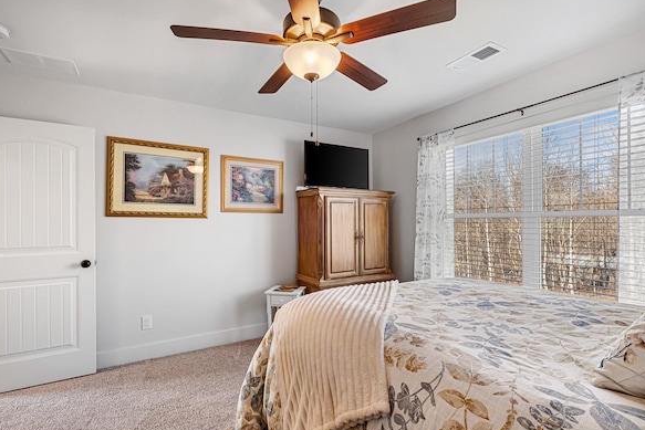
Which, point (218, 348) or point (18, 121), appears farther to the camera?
point (218, 348)

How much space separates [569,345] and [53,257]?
10.8 ft

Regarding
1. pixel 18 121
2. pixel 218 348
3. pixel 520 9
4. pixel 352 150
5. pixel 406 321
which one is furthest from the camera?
pixel 352 150

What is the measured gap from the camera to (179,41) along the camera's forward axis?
2046 mm

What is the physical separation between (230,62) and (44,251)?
6.95ft

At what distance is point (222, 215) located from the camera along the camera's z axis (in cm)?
329

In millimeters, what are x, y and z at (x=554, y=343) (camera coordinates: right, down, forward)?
(770, 428, 1039)

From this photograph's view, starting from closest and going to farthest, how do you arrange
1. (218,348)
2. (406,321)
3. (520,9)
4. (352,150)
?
(406,321)
(520,9)
(218,348)
(352,150)

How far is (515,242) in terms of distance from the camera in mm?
2740

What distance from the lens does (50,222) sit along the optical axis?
2437mm

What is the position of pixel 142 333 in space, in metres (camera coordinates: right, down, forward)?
(-1.71, 1.12, 2.84)

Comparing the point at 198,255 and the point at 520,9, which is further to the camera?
the point at 198,255

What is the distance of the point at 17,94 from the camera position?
2449 millimetres

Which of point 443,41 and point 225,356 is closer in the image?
point 443,41

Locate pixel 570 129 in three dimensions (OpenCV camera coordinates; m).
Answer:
(1.89, -0.65, 2.43)

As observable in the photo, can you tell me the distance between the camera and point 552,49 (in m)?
2.24

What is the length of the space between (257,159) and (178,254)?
1.31 m

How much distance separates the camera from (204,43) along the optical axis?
2.08m

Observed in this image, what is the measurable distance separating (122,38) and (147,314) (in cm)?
231

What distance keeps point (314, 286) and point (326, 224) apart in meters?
0.68

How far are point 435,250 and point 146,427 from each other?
9.27 ft

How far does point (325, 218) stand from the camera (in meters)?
3.29

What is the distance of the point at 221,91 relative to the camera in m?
2.83
